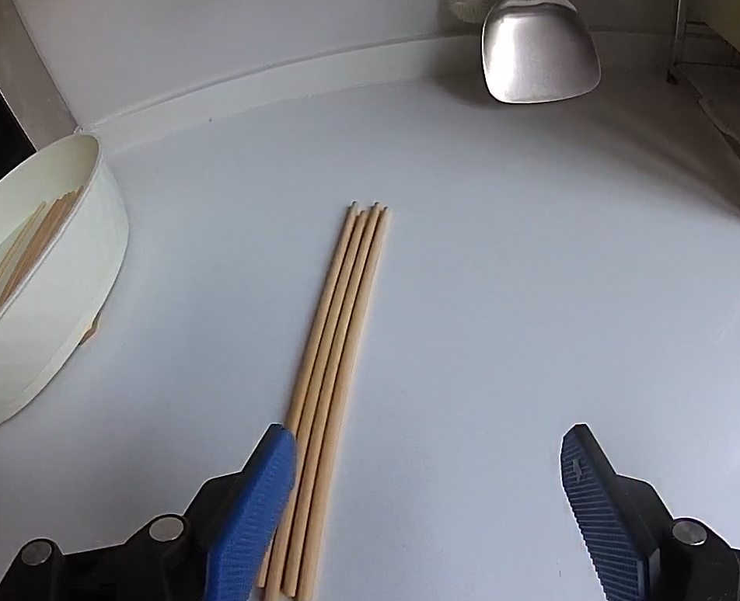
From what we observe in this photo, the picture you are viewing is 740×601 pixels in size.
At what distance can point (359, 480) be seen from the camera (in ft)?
0.66

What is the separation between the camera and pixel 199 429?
0.24 m

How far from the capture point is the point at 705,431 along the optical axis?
0.17 meters

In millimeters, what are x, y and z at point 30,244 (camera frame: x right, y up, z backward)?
(-328, 57, -372)

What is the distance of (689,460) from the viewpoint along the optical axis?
166 mm

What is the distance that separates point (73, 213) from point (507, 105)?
33.7 centimetres

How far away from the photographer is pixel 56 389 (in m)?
0.29

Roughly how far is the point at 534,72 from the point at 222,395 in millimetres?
315

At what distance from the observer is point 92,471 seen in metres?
0.24

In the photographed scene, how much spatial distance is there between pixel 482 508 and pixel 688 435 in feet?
0.33

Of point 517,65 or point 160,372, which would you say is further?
point 517,65

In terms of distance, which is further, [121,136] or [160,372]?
[121,136]

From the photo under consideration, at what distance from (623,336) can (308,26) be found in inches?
15.15

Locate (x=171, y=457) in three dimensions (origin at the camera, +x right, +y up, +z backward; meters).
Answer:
(-0.109, -0.082, -0.232)

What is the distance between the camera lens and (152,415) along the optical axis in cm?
25.2

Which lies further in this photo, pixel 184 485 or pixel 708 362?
pixel 184 485

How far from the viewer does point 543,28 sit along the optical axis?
302mm

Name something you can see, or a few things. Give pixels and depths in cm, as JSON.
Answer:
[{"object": "steel spatula", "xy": [539, 43], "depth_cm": 30.9}]
